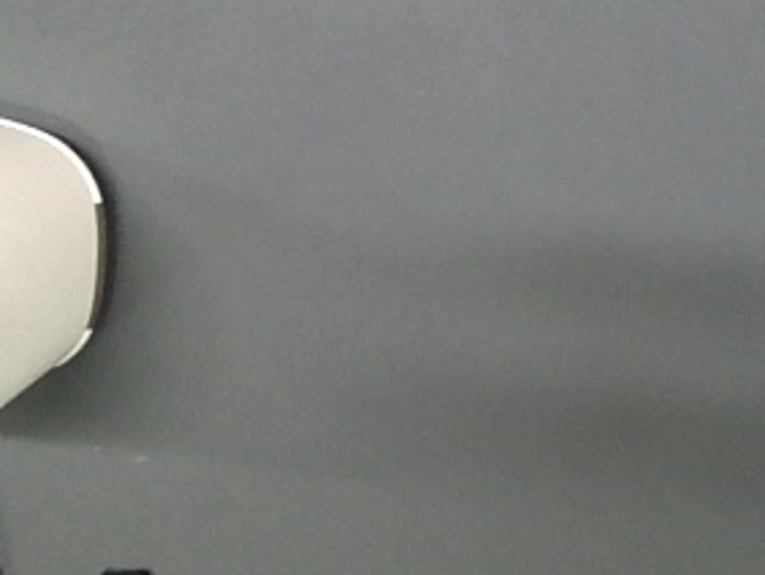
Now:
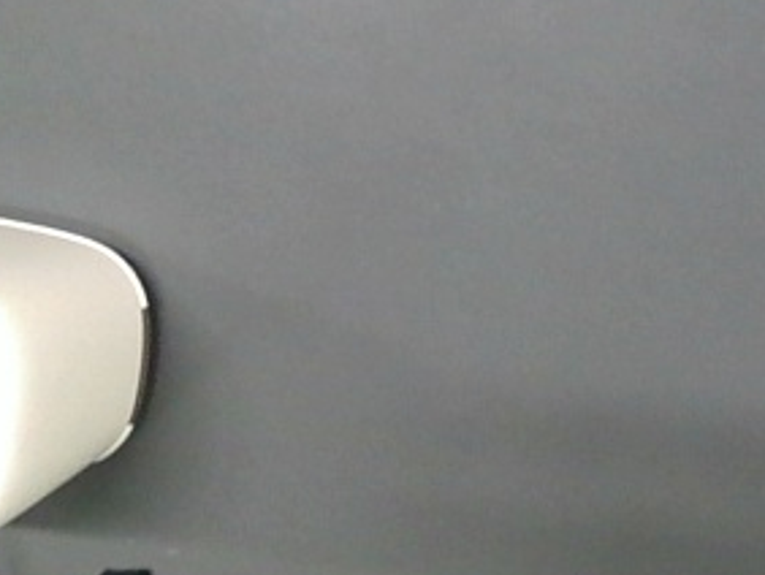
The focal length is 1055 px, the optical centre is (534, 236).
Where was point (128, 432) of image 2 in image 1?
[87, 337]
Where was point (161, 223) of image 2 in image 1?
[113, 109]
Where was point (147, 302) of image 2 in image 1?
[101, 197]
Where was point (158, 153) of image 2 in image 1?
[106, 30]
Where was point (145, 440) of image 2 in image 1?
[106, 345]
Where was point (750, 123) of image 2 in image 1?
out of view
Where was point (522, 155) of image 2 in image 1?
[516, 36]
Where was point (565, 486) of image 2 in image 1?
[560, 395]
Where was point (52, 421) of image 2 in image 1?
out of view
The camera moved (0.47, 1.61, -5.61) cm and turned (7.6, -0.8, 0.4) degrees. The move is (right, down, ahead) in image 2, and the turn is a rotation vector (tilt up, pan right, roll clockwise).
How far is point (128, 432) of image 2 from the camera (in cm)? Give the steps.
Same point in image 1: (87, 337)
Lens distortion: small
Without the rotation = (87, 337) rotated by (-7.6, 0.8, -0.4) degrees = (96, 483)
Disparity in y = 483 - 432 = 51 px
Pixels from centre = 483 - 236 = 247 px
Depth = (focal length * move down - pixels from centre * move ahead) / disparity = (1055 * 1.61 - 247 * (-5.61)) / 51 = (1698.55 - (-1385.67)) / 51 = 3084.22 / 51 = 60.5 cm
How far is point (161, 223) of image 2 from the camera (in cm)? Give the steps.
Same point in image 1: (113, 109)
Lens distortion: small
Without the rotation = (113, 109) rotated by (-7.6, 0.8, -0.4) degrees = (132, 253)
Disparity in y = 253 - 223 = 30 px
Pixels from centre = 253 - 236 = 17 px
Depth = (focal length * move down - pixels from centre * move ahead) / disparity = (1055 * 1.61 - 17 * (-5.61)) / 30 = (1698.55 - (-95.37)) / 30 = 1793.92 / 30 = 59.8 cm
